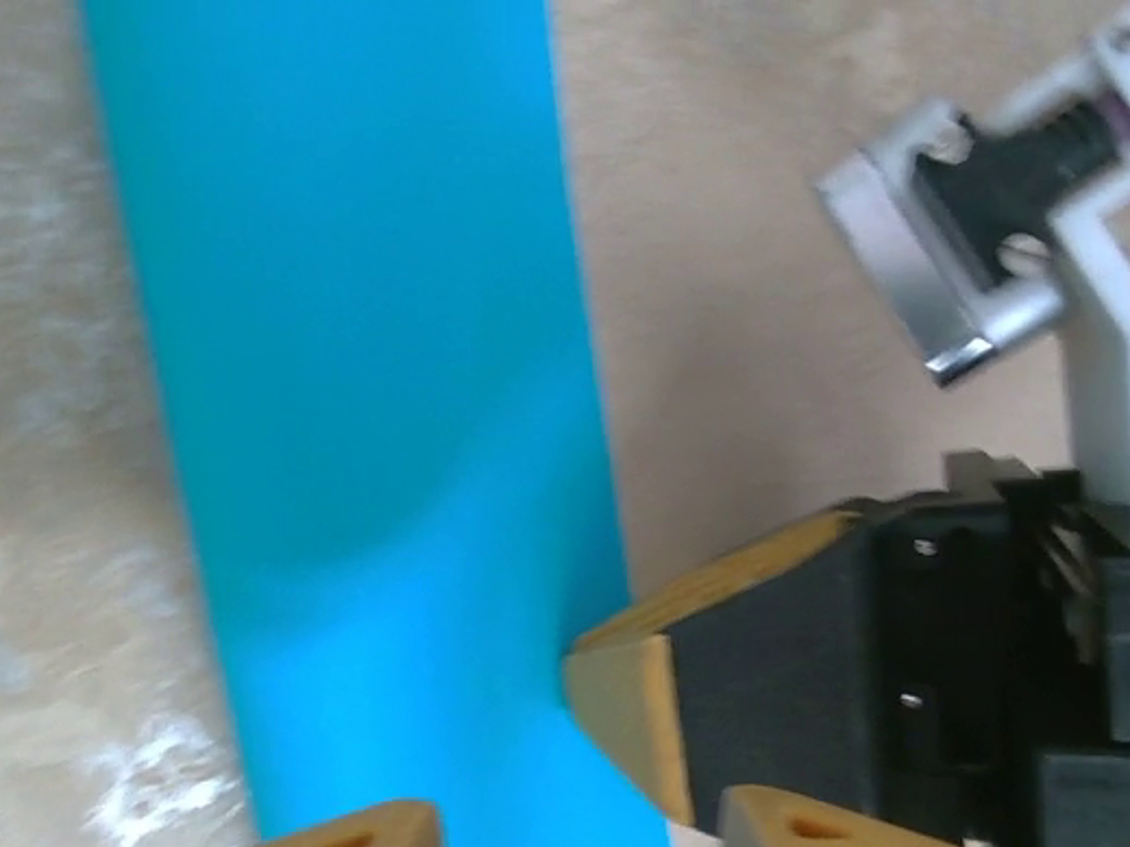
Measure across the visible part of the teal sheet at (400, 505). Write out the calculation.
Real span: about 8.1 cm
Edges: (194, 536), (607, 475)
Apparent span = sqrt((607 - 194)^2 + (536 - 475)^2) = 417 px
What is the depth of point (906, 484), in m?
0.223
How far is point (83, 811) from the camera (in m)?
0.139
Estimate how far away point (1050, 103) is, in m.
0.117
